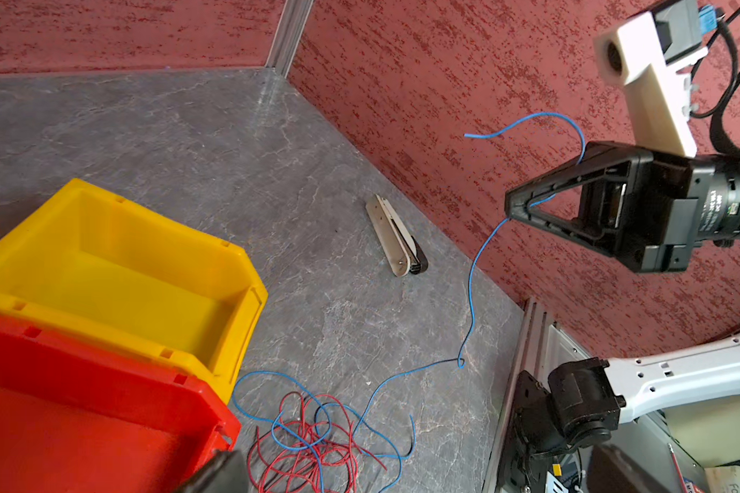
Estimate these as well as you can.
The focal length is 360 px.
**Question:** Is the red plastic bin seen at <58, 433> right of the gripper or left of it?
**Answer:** left

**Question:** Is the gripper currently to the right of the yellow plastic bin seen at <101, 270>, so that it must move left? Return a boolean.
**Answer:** true

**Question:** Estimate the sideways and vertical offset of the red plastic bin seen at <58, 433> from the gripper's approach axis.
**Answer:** left by 26 cm, then down by 14 cm

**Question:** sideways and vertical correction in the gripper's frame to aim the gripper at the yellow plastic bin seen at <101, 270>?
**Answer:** left by 30 cm, then down by 8 cm

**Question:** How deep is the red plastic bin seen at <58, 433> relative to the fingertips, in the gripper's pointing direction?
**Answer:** 12 cm

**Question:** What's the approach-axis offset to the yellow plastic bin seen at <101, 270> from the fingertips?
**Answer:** 24 cm

